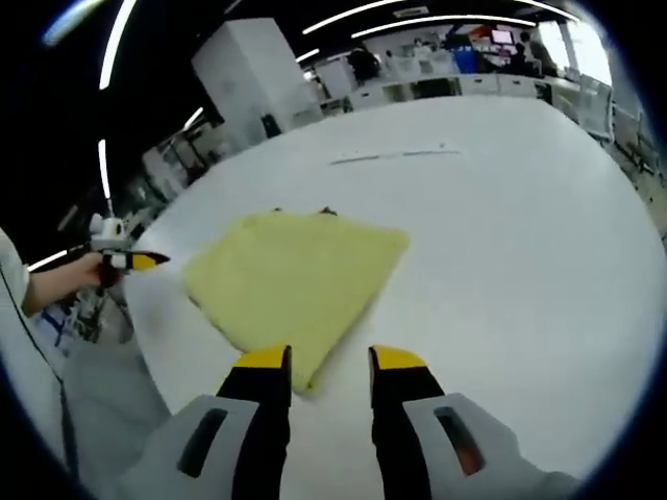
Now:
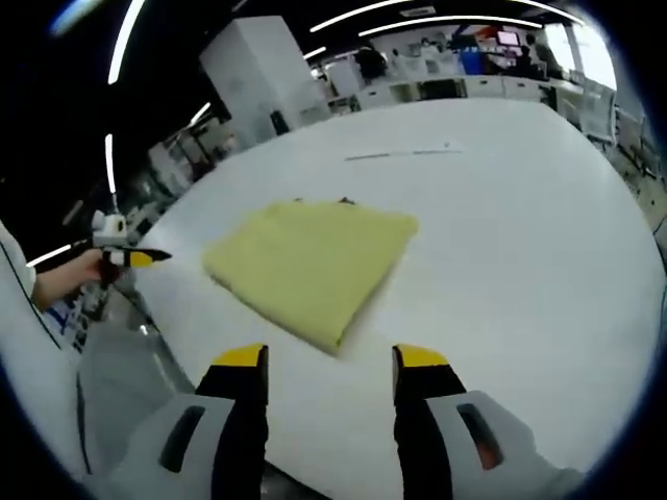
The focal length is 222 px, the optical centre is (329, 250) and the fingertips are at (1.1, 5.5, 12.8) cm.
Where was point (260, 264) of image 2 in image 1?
[233, 283]
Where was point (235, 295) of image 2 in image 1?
[207, 317]
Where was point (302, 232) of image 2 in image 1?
[280, 247]
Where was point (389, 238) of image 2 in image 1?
[375, 255]
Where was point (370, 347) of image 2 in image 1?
[356, 375]
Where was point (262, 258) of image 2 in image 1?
[236, 277]
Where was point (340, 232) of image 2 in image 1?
[320, 248]
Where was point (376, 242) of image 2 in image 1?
[360, 260]
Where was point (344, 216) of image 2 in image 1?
[326, 228]
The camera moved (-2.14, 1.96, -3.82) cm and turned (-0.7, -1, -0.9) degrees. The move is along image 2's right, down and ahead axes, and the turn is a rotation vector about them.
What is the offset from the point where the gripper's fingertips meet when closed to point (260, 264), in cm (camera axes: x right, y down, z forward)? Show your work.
Match in image 1: (233, 283)
Lens distortion: too large to triangulate
Estimated depth ≈ 33.6 cm
Right of the camera ≈ -10.9 cm
Down from the camera ≈ 2.1 cm
From the fingertips = (right, down, depth) - fingertips = (-10.9, 2.1, 33.6) - (1.1, 5.5, 12.8) = (-12.0, -3.4, 20.8) cm
Would the fingertips close on that exact spot? no
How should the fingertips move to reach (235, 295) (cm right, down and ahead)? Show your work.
Match in image 1: (207, 317)
Lens distortion: too large to triangulate
Estimated depth ≈ 32.7 cm
Right of the camera ≈ -15.1 cm
Down from the camera ≈ 7.1 cm
From the fingertips = (right, down, depth) - fingertips = (-15.1, 7.1, 32.7) - (1.1, 5.5, 12.8) = (-16.2, 1.6, 19.9) cm
Would the fingertips close on that exact spot? no
